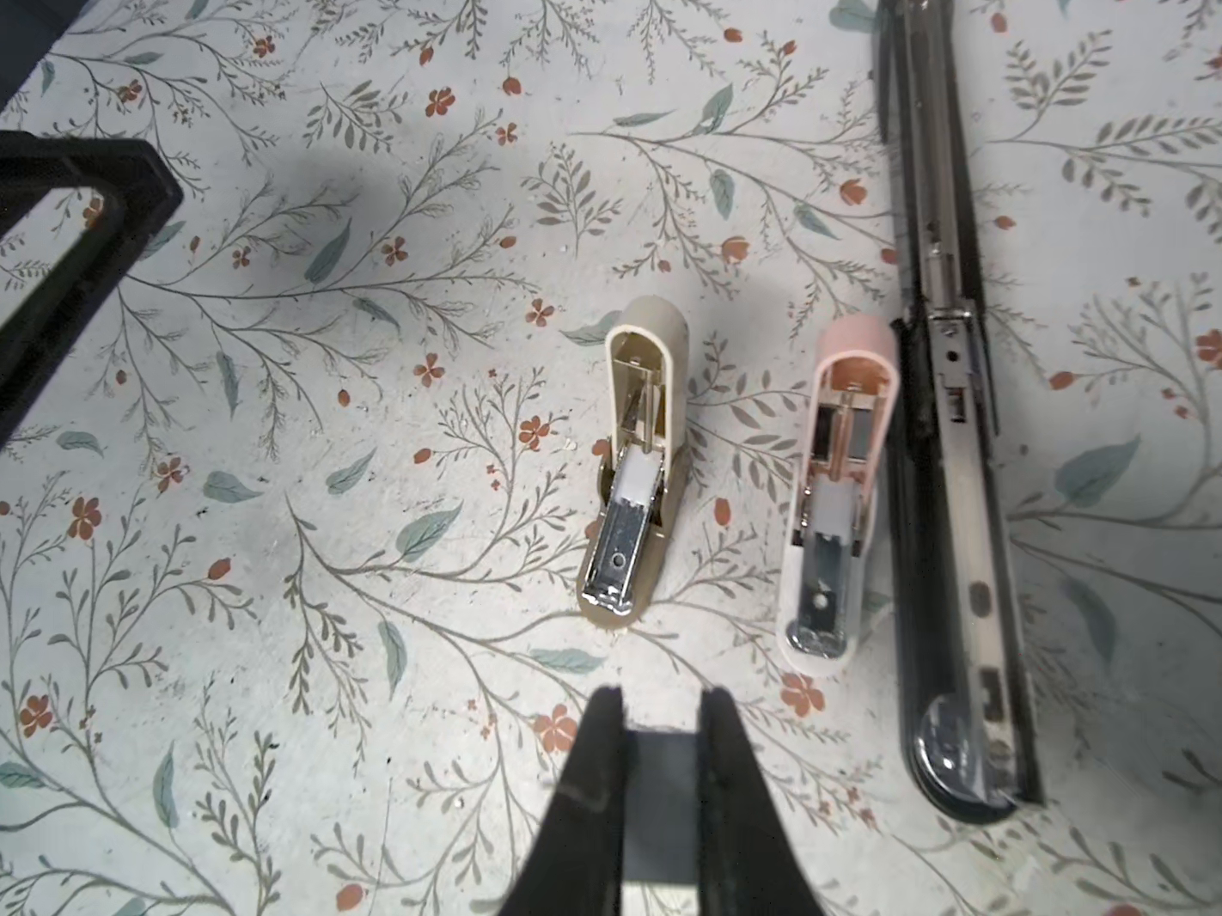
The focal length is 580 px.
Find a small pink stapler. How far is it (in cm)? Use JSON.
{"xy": [858, 375], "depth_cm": 15.6}
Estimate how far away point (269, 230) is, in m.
0.29
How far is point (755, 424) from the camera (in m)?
0.22
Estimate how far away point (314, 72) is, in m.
0.32
